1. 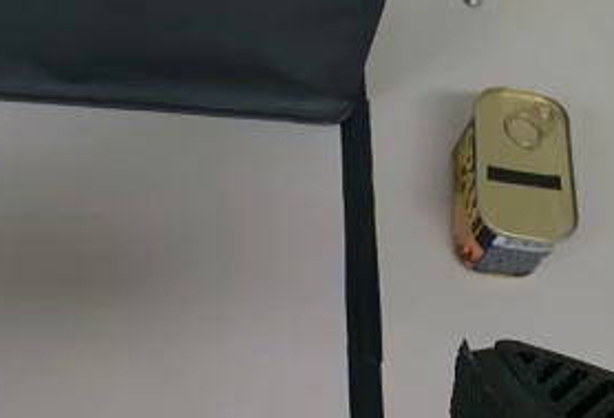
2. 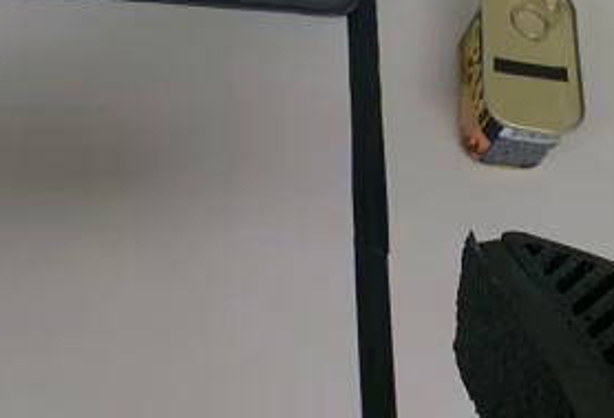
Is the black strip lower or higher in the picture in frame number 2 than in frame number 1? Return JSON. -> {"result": "higher"}
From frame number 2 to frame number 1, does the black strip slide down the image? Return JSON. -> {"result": "yes"}
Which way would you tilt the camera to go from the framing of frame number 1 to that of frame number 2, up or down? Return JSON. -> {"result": "down"}
